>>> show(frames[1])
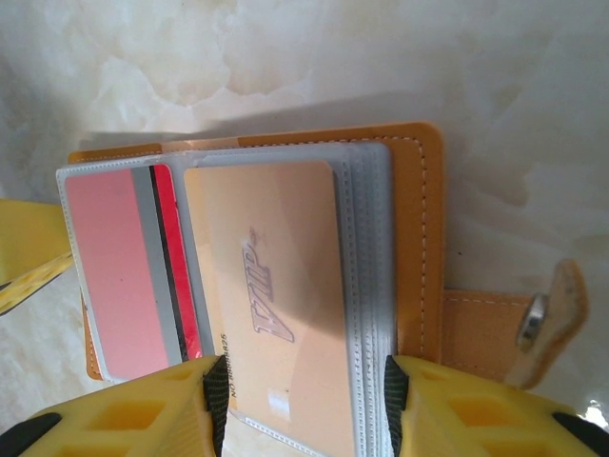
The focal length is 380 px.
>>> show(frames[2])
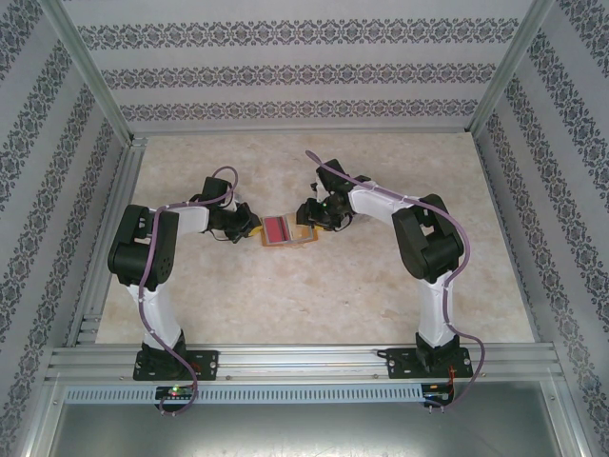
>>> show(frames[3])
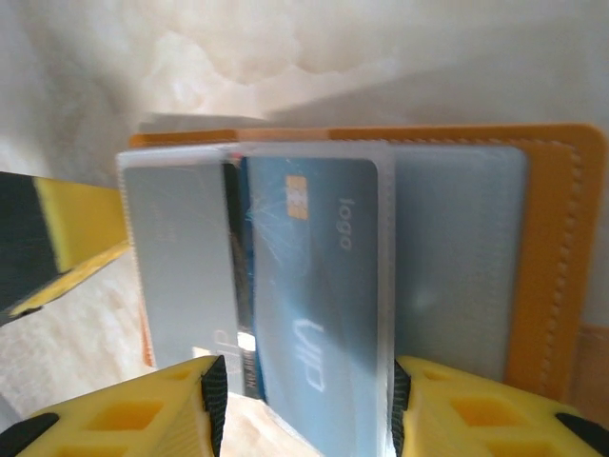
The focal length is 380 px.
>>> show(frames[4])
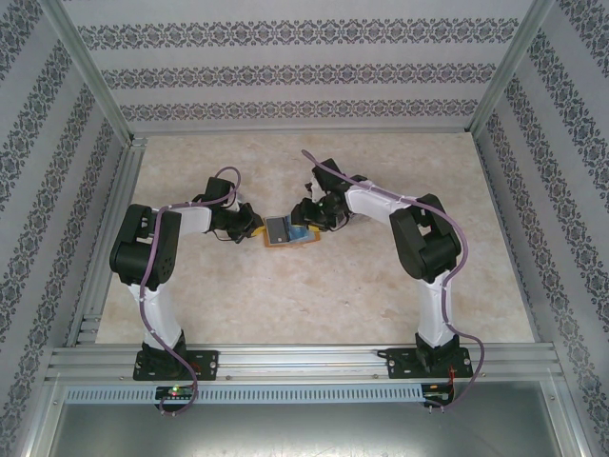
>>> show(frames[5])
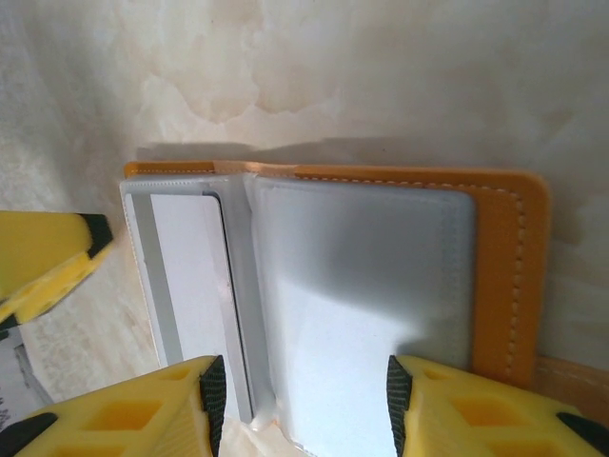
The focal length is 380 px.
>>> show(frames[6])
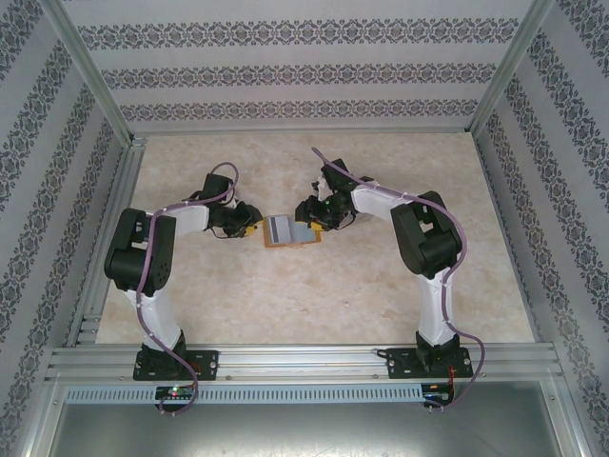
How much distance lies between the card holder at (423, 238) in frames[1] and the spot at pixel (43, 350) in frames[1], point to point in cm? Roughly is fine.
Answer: 28
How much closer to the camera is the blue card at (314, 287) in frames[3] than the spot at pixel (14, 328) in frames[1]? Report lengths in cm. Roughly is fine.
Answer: 18
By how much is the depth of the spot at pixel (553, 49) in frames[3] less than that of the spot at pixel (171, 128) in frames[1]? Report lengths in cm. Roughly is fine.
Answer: 6
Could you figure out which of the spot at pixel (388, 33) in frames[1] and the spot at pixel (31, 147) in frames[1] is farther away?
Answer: spot at pixel (31, 147) in frames[1]
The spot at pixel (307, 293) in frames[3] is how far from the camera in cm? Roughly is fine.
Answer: 10
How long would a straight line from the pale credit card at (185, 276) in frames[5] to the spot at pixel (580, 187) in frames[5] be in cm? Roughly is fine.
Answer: 12
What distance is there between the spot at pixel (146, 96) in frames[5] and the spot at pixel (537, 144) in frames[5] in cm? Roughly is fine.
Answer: 14
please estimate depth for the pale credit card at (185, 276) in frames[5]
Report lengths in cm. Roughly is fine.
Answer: 14
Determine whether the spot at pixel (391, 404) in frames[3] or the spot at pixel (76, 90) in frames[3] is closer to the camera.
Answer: spot at pixel (391, 404) in frames[3]
